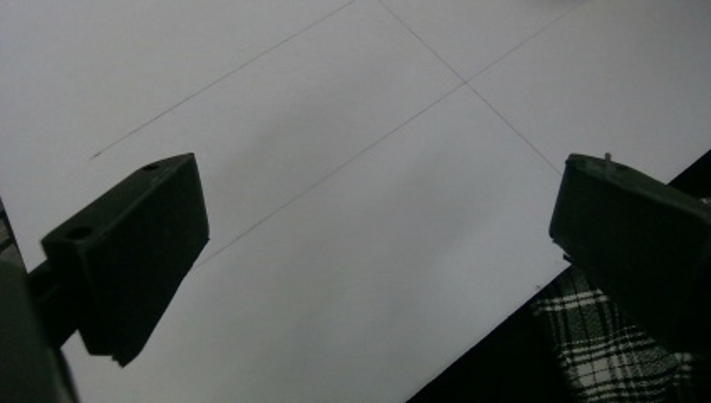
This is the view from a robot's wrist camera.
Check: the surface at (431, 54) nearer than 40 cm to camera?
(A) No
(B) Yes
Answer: B
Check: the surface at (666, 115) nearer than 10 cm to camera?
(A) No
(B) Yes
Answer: A
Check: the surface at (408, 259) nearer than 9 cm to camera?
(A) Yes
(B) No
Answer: B
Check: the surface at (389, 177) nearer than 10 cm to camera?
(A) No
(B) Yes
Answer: A
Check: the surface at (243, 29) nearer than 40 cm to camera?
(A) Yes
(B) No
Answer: A
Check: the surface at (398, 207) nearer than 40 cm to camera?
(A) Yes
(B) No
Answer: A
